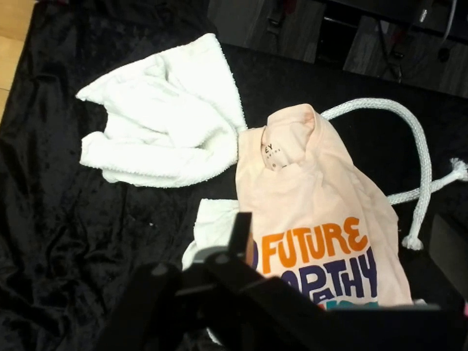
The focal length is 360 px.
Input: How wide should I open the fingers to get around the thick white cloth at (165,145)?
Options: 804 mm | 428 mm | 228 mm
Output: 228 mm
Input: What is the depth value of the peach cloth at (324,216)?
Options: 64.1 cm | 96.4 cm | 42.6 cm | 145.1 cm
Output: 42.6 cm
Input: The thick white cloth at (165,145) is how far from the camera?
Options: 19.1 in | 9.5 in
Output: 19.1 in
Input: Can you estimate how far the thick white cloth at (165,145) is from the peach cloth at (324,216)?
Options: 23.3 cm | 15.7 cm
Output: 23.3 cm
